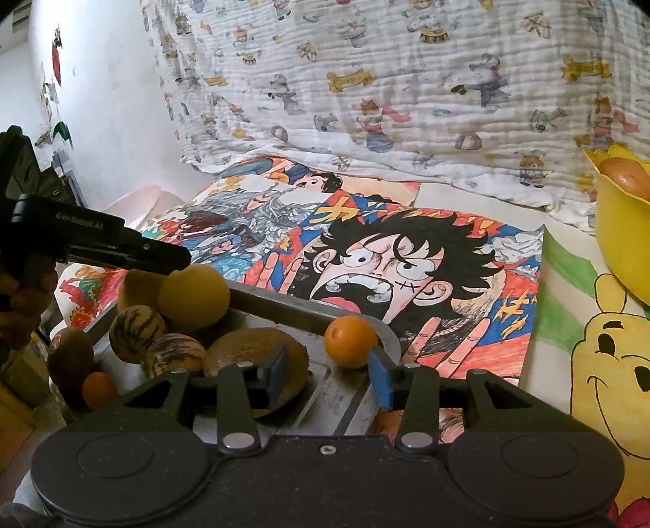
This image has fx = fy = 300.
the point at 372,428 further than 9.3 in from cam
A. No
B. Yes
A.
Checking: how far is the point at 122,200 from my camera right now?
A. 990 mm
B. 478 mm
A.
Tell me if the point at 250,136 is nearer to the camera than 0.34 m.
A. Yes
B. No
B.
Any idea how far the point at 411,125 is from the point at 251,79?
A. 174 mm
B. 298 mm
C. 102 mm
B.
